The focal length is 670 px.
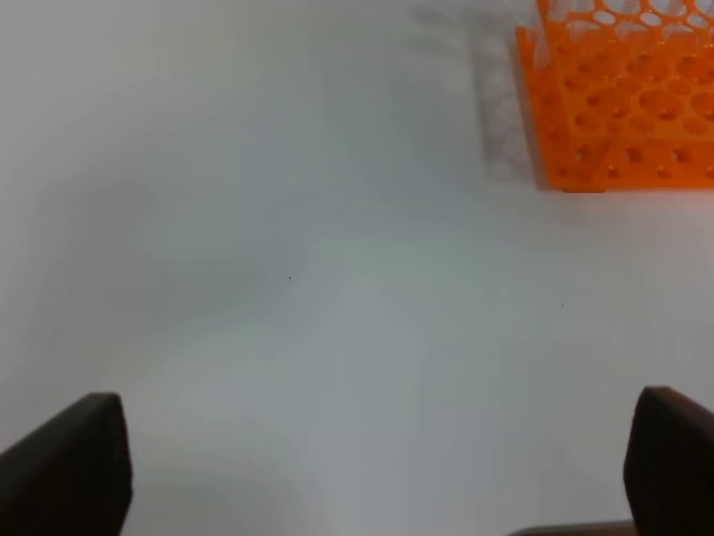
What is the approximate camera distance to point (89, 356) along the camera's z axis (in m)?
0.37

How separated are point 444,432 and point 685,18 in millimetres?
369

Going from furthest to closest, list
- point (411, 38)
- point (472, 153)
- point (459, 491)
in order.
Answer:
point (411, 38) > point (472, 153) > point (459, 491)

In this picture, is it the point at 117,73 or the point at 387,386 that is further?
the point at 117,73

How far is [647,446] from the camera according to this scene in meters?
0.11

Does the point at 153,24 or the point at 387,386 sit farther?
the point at 153,24

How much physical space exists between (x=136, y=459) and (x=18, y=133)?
0.42 metres

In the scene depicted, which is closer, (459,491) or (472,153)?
(459,491)

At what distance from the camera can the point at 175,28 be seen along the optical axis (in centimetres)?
52.2

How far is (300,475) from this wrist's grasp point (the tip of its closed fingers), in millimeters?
232

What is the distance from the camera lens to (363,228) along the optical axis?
43.2 cm

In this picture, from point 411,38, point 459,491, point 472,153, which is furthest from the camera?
point 411,38

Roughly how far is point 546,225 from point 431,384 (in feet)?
0.47

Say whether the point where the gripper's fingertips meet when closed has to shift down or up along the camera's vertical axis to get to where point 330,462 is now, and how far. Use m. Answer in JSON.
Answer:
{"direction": "down", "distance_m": 0.068}

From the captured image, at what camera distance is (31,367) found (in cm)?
35.9

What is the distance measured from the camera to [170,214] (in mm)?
422

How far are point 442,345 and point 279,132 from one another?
191mm

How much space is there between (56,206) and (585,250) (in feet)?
1.09

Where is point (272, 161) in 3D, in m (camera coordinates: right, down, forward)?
(-0.060, -0.073, 0.455)

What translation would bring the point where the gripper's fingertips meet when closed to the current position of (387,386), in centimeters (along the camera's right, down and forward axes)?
(1.0, 3.4, 24.9)

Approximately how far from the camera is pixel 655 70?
462mm

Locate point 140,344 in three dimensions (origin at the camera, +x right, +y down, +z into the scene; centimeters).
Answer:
(-12.2, 4.0, 37.2)

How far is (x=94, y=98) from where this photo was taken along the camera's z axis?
0.47m

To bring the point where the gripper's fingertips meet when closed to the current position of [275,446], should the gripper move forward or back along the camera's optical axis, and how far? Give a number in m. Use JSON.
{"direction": "forward", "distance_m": 0.224}

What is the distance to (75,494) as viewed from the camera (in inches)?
4.13

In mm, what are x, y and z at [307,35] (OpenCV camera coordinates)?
(-43, -184, 532)

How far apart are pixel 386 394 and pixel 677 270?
0.21 metres
